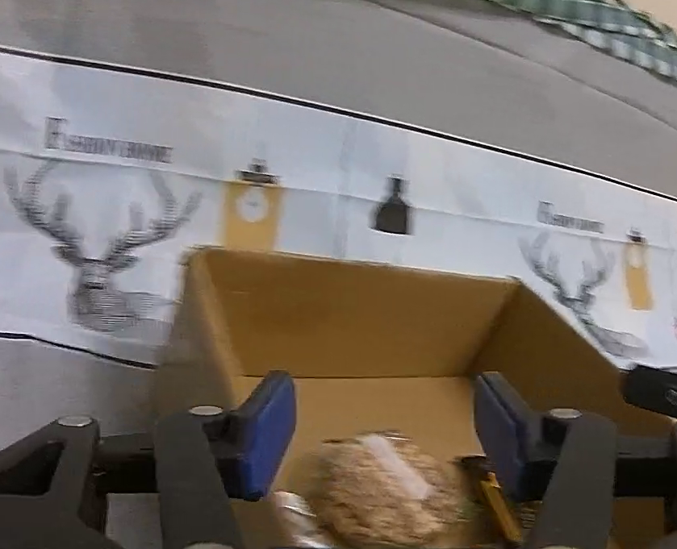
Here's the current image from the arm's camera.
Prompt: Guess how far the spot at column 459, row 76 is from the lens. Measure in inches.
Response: 26.5 inches.

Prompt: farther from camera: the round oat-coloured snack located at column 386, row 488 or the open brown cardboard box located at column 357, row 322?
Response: The open brown cardboard box is the more distant one.

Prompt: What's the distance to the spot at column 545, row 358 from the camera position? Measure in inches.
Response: About 17.7 inches.

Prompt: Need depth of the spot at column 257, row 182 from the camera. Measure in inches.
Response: Depth: 23.5 inches.

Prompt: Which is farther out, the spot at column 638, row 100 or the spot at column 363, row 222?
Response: Looks like the spot at column 638, row 100.

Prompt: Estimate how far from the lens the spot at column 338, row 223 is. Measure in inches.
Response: 25.2 inches, roughly.

